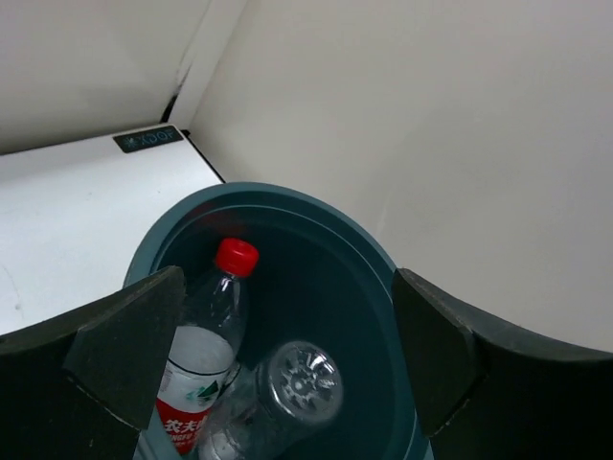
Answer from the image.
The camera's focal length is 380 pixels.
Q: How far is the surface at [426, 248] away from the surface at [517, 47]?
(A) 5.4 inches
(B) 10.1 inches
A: B
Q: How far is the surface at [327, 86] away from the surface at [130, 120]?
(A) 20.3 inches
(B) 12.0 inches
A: B
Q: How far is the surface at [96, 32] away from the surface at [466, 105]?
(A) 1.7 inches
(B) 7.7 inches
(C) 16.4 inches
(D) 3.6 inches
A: C
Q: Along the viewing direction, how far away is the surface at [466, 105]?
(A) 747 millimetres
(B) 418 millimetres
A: B
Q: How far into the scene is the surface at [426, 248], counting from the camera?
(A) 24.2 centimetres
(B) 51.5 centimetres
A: B
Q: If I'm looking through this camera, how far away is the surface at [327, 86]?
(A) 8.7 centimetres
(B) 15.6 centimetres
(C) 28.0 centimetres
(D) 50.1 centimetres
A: D
